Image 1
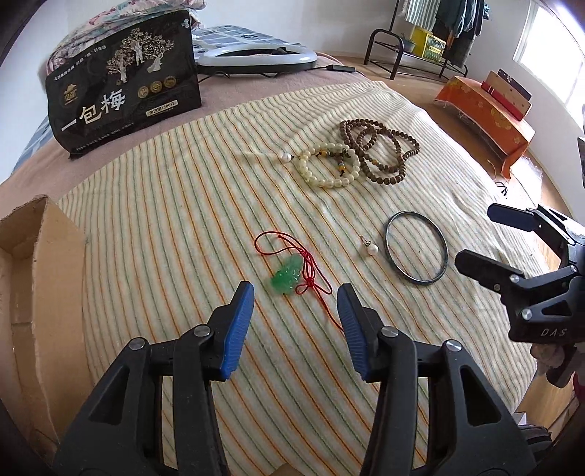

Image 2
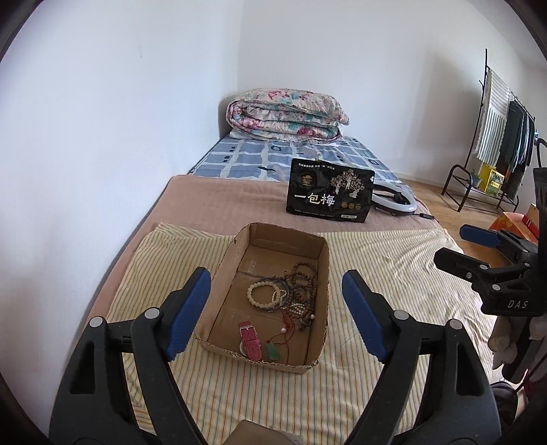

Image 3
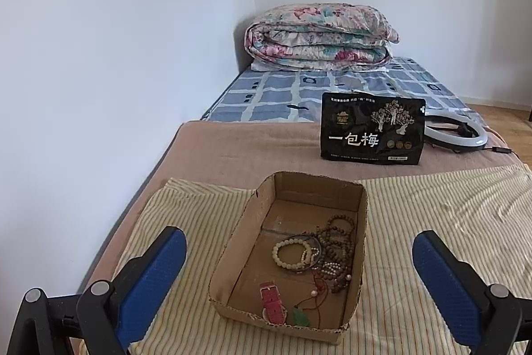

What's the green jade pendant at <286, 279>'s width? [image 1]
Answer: Around 15mm.
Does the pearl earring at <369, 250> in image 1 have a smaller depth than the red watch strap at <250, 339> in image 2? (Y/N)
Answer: Y.
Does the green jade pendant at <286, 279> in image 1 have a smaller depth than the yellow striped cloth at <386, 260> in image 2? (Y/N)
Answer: Y.
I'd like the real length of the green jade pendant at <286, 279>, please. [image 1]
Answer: Around 30mm.
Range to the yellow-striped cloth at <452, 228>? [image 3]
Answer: Around 421mm.
